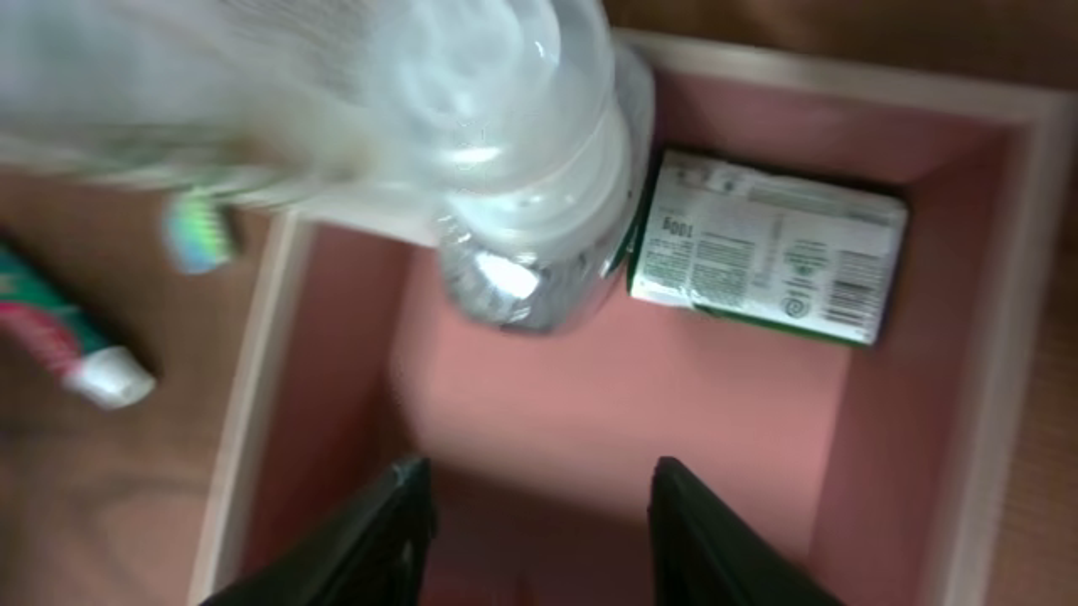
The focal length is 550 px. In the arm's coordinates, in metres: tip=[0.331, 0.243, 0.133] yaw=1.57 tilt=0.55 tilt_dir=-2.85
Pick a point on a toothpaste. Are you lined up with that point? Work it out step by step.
Toothpaste: pixel (95, 367)
Going straight down, the gripper lands at: (592, 413)
Offset right in the image ≈ -0.231 m
Offset up in the image ≈ 0.017 m
Image right, in the arm's axes = (cos(yaw), sin(yaw)) = (cos(1.57), sin(1.57)) = (0.001, 1.000)
Image up, in the arm's axes = (-sin(yaw), cos(yaw)) = (-1.000, 0.001)
Move = offset right × image right + offset up × image up = -0.231 × (0.001, 1.000) + 0.017 × (-1.000, 0.001) = (-0.017, -0.231) m
Goal = tip + move = (0.331, 0.243) + (-0.017, -0.231) = (0.314, 0.012) m
Length of the move = √((-0.017)² + (-0.231)²) = 0.232 m
Lined up (within 0.02 m)? 0.232 ≥ 0.02, so no
